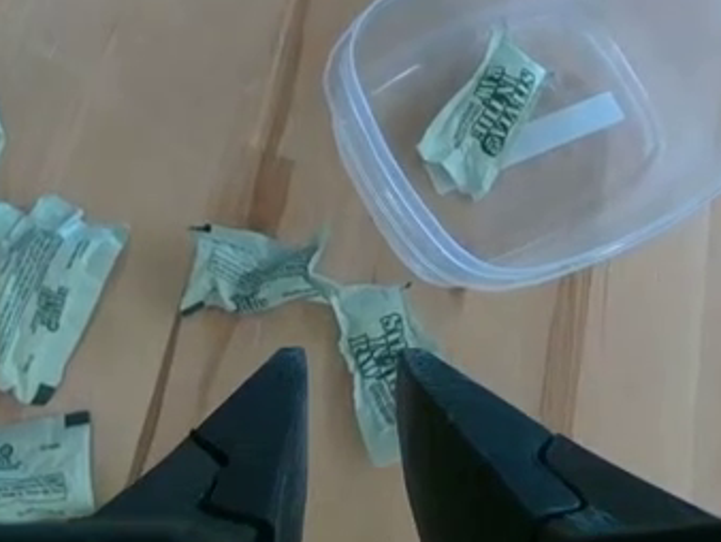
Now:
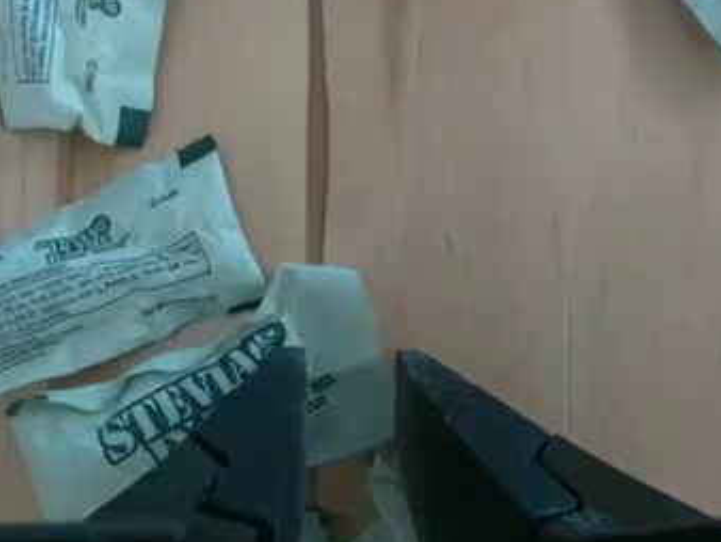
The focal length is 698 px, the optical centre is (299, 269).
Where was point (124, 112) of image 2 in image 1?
[41, 386]
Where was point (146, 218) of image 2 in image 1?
[35, 455]
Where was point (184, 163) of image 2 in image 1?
[67, 424]
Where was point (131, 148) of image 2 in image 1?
[38, 405]
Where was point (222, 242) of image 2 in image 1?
[77, 483]
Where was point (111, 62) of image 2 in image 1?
[43, 357]
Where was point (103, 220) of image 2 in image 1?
[8, 448]
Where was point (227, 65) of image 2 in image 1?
[109, 372]
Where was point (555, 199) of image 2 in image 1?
hidden
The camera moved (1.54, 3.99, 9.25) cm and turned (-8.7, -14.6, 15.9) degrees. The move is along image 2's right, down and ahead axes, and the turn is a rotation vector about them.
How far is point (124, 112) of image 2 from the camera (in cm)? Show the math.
In image 1: (41, 386)
Lens distortion: small
Corrected for the turn = (41, 386) rotated by (8.7, 14.6, -15.9) degrees = (255, 314)
Shift in y = 314 − 112 = 202 px
Pixels from centre = 314 − 269 = 45 px
Depth = (focal length × move down − pixels from centre × move ahead) / shift = (698 × 3.99 − 45 × 9.25) / 202 = (2785.02 − 416.25) / 202 = 2368.77 / 202 = 11.7 cm
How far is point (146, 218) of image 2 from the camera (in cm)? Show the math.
In image 1: (35, 455)
Lens distortion: small
Corrected for the turn = (35, 455) rotated by (8.7, 14.6, -15.9) degrees = (268, 375)
Shift in y = 375 − 218 = 157 px
Pixels from centre = 375 − 269 = 106 px
Depth = (focal length × move down − pixels from centre × move ahead) / shift = (698 × 3.99 − 106 × 9.25) / 157 = (2785.02 − 980.5) / 157 = 1804.52 / 157 = 11.5 cm
